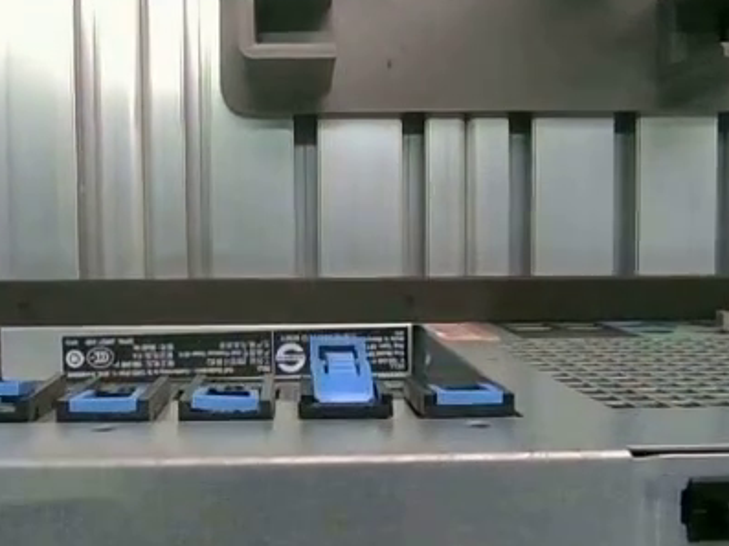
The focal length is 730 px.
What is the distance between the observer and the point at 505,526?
101mm

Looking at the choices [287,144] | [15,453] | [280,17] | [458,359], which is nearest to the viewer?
[15,453]

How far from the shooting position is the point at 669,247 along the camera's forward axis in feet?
0.92

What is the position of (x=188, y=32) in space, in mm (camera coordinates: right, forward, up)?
(-64, 257, 87)

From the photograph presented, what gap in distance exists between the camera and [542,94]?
0.877 ft

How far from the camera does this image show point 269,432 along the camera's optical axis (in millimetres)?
110

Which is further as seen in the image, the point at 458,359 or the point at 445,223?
the point at 445,223

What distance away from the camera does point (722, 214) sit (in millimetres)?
281

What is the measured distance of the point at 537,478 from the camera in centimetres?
10.1

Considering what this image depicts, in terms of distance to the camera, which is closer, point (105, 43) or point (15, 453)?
point (15, 453)

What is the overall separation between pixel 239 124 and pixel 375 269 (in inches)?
2.85

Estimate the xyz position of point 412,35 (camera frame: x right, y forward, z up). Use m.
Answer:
(0.017, 0.261, 0.085)

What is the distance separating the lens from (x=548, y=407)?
129 mm

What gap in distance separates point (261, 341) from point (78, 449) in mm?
149

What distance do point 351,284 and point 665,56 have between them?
0.14 m

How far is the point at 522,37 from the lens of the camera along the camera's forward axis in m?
0.27

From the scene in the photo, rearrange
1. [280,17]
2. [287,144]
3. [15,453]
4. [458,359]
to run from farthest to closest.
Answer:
[287,144] > [280,17] > [458,359] > [15,453]

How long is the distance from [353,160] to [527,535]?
0.18 meters

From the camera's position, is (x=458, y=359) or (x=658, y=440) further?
(x=458, y=359)

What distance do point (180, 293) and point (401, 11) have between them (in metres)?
0.13

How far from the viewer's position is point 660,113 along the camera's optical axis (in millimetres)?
274

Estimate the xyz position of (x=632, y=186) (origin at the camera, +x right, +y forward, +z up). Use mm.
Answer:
(100, 277, 32)

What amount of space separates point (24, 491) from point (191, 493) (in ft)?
0.07
